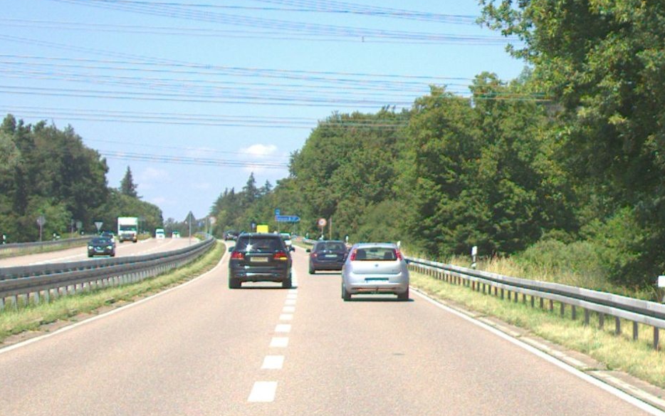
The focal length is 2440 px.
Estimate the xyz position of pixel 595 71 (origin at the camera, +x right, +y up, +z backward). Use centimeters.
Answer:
(469, 242, -4352)

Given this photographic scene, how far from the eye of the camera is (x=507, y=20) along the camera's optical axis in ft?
162

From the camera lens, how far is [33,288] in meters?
45.0

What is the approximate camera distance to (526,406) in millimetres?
22589

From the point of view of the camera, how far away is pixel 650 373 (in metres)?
27.9

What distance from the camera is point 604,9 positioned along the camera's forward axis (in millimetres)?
44624

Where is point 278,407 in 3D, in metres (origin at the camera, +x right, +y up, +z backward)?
(-0.50, -1.81, -22.39)

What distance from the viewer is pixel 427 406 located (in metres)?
22.5

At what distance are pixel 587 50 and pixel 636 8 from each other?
2842mm

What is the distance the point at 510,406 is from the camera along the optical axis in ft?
74.1

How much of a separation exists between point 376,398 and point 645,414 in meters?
3.17

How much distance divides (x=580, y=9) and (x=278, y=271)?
1164 inches

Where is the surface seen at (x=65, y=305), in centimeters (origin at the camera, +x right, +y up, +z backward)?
(-510, -184, -4667)

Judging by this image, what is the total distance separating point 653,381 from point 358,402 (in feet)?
14.6

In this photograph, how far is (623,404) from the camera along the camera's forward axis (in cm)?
2303

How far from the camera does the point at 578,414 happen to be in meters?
21.5
